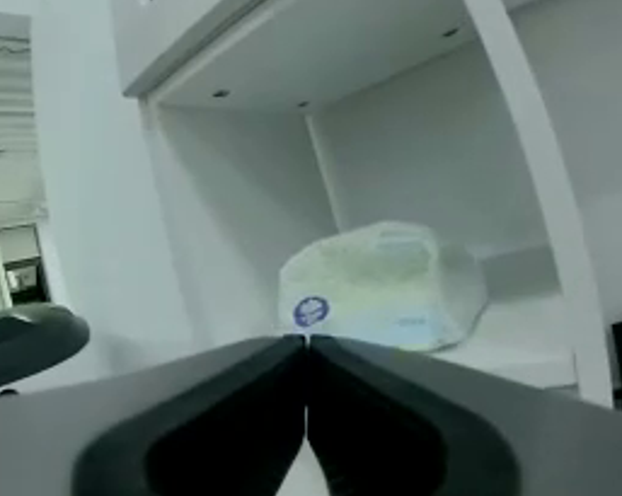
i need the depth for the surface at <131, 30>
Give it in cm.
~26.8 cm
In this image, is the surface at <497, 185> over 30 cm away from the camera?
yes
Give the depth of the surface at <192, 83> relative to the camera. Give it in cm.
~27.1 cm
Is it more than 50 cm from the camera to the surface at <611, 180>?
no
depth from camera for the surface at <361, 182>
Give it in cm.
~45.1 cm
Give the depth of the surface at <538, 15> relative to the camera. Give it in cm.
~29.0 cm
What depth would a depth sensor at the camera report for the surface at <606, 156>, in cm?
~29.8 cm
